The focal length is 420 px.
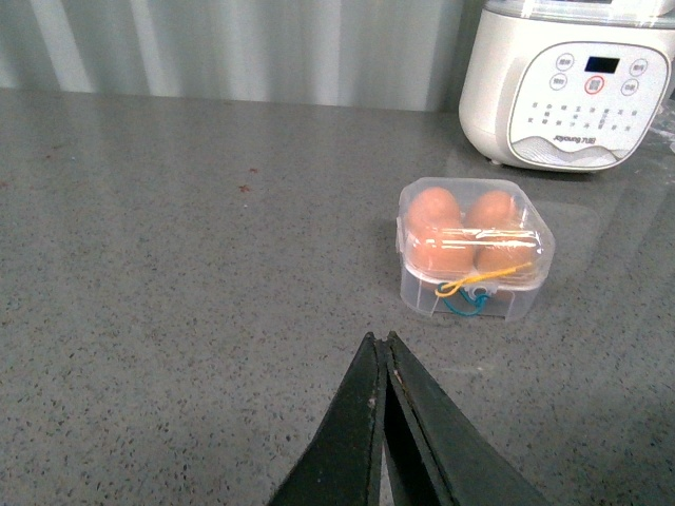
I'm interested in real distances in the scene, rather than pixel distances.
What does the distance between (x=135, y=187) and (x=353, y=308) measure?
0.286 meters

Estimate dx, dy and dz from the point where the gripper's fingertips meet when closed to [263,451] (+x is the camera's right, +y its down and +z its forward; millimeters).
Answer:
(-46, 75, 109)

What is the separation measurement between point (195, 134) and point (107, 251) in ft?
0.958

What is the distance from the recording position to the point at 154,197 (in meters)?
0.422

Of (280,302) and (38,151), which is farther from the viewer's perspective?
(38,151)

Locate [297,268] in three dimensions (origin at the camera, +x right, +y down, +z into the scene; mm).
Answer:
(-31, 7, 334)

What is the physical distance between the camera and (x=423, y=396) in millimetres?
76

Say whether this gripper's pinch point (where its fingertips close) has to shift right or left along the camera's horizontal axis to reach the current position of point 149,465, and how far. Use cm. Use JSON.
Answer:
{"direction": "left", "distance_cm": 10.0}

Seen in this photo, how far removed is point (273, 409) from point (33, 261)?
0.239 m

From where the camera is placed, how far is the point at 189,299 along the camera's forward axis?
0.298 m

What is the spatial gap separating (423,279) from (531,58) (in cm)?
31.2

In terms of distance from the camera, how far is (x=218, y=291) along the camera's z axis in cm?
30.7

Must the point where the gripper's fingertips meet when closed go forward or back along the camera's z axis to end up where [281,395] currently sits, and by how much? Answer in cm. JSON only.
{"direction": "forward", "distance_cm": 13.5}

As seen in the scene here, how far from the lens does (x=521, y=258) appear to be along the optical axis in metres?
0.269

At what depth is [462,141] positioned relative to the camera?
604 mm

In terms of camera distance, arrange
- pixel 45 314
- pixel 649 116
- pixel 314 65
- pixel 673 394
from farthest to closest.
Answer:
pixel 314 65 → pixel 649 116 → pixel 45 314 → pixel 673 394

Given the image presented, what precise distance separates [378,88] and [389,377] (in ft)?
2.308

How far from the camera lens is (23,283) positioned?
0.306 metres

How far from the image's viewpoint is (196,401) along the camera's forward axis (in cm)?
23.2

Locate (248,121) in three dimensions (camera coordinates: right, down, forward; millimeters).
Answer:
(-134, -210, 639)

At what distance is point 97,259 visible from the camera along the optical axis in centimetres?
33.2

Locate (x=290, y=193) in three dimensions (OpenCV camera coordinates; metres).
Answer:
(-0.049, -0.070, 0.445)

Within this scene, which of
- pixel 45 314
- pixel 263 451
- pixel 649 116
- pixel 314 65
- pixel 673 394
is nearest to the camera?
pixel 263 451

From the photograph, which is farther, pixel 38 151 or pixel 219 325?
pixel 38 151

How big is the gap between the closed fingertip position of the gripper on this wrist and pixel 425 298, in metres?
0.197

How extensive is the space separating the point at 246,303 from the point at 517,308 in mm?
190

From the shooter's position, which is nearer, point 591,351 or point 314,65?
point 591,351
